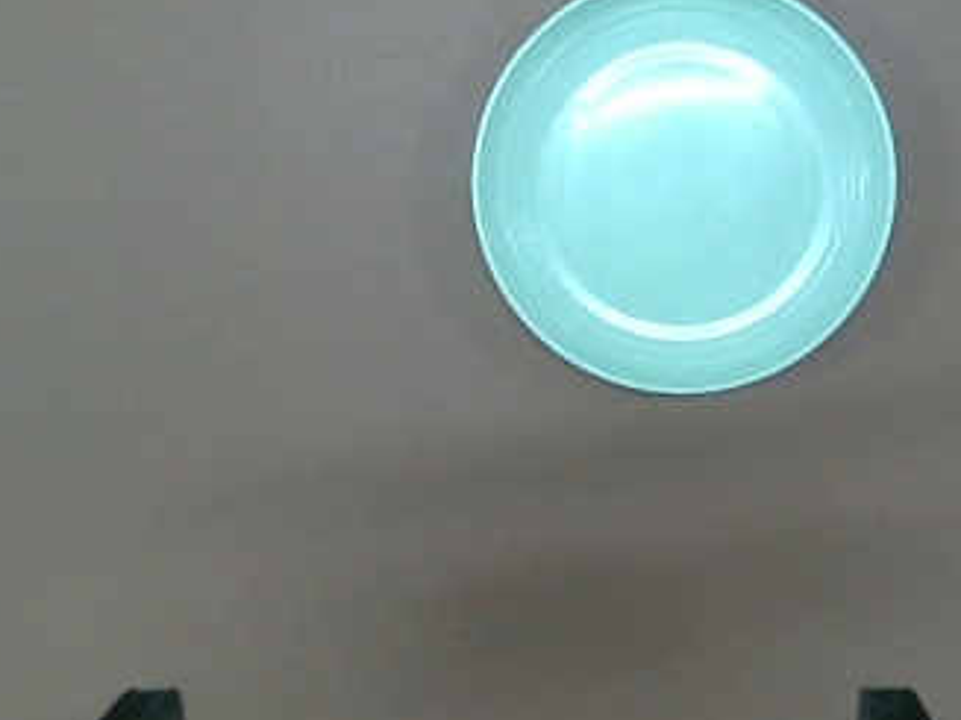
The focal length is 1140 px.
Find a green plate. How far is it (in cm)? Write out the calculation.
Location: (683, 174)
Opposite edges: (474, 182), (894, 182)
Apparent size = 894 - 474 = 420 px
Physical size ~ 19.6 cm
Depth = focal length * physical size / apparent size = 1140 * 19.6 / 420 = 53.2 cm
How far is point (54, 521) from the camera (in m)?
0.573
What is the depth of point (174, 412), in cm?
56.7
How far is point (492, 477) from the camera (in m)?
0.568
